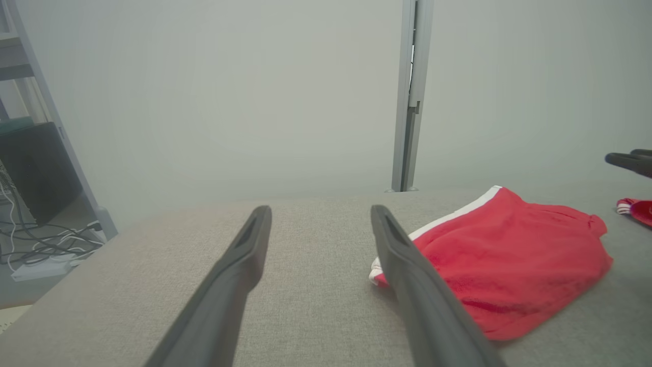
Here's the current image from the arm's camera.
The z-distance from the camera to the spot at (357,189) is 81 cm.
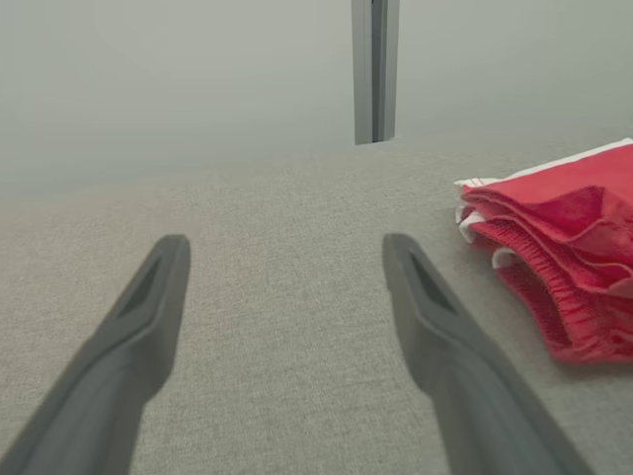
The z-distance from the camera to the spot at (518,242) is 23 cm.
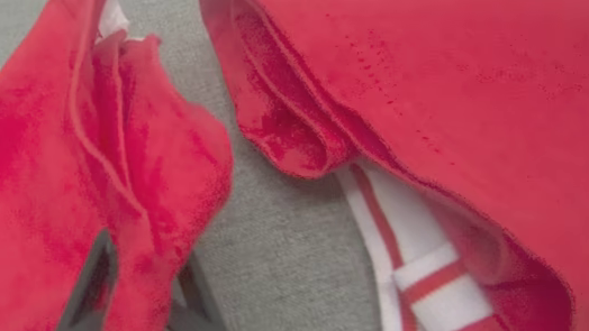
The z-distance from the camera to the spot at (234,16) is 18 cm.
